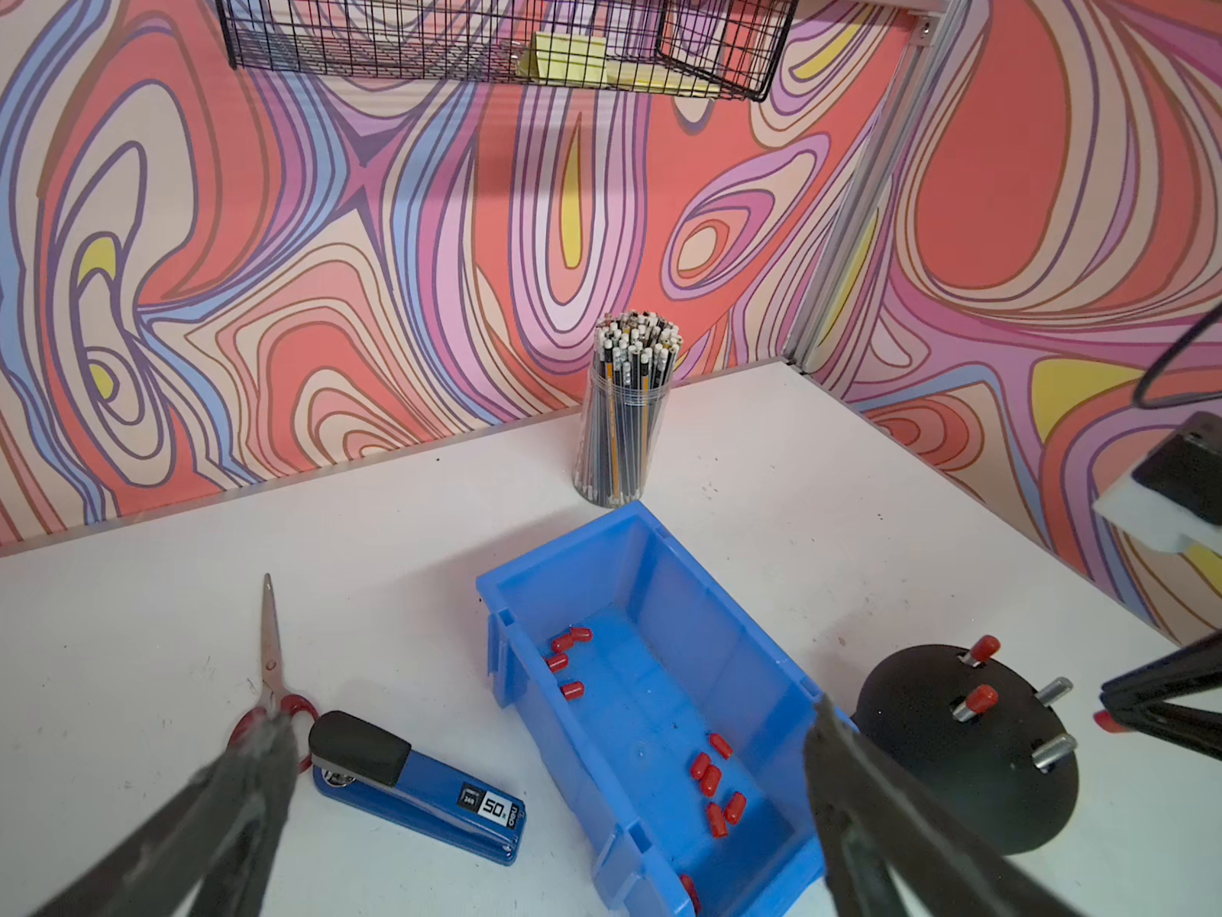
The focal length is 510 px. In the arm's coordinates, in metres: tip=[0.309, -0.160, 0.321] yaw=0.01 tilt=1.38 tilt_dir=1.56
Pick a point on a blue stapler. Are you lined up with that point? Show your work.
Blue stapler: pixel (419, 782)
Going straight down, the gripper lands: below the picture
Error right in the picture ≈ -0.053 m
Error up in the picture ≈ 0.092 m
Picture right, in the arm's axes = (cos(yaw), sin(yaw)) = (cos(0.01), sin(0.01)) = (1.000, 0.010)
Picture up, in the arm's axes = (-sin(yaw), cos(yaw)) = (-0.010, 1.000)
Move = error right × picture right + error up × picture up = -0.053 × (1.000, 0.010) + 0.092 × (-0.010, 1.000) = (-0.054, 0.091) m
Target = tip + move = (0.309, -0.160) + (-0.054, 0.091) = (0.255, -0.069) m
Length of the move = √((-0.054)² + 0.091²) = 0.106 m
Lined up (within 0.02 m)? 0.106 ≥ 0.02, so no
